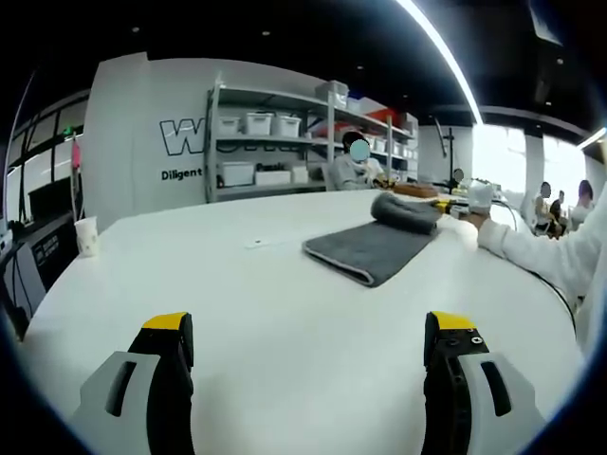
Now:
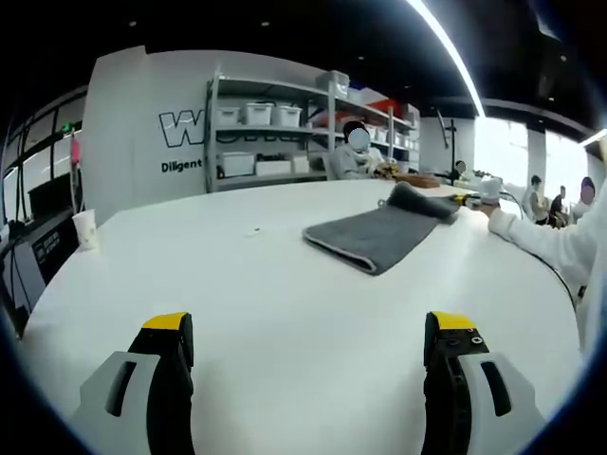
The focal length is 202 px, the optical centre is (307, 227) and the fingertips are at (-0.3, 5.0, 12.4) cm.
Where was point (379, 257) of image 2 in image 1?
[377, 270]
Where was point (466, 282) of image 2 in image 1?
[460, 293]
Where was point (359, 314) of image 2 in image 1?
[357, 325]
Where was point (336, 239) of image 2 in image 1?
[334, 251]
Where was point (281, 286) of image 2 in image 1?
[281, 298]
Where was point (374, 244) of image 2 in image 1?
[371, 256]
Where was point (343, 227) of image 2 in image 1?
[342, 239]
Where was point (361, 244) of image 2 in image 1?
[359, 256]
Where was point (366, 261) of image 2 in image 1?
[364, 273]
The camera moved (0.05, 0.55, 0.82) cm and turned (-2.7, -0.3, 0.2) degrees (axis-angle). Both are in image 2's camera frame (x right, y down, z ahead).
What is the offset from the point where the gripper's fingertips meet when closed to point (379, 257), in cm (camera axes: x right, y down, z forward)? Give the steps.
In image 1: (377, 270)
Lens distortion: small
Without the rotation = (377, 270) rotated by (2.7, 0.3, -0.2) degrees = (378, 260)
Shift in y = 260 - 257 = 3 px, too small to triangulate
Estimated depth ~ 25.9 cm
Right of the camera ~ 9.8 cm
Down from the camera ~ 4.1 cm
Offset = (right, down, depth) - fingertips = (9.8, 4.1, 25.9) - (-0.3, 5.0, 12.4) = (10.1, -0.9, 13.5) cm
Between the fingers? no
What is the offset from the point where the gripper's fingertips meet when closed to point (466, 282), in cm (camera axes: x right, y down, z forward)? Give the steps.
In image 1: (460, 293)
Lens distortion: too large to triangulate
Estimated depth ~ 20.2 cm
Right of the camera ~ 21.4 cm
Down from the camera ~ 7.4 cm
Offset = (right, down, depth) - fingertips = (21.4, 7.4, 20.2) - (-0.3, 5.0, 12.4) = (21.7, 2.4, 7.8) cm
Between the fingers? no
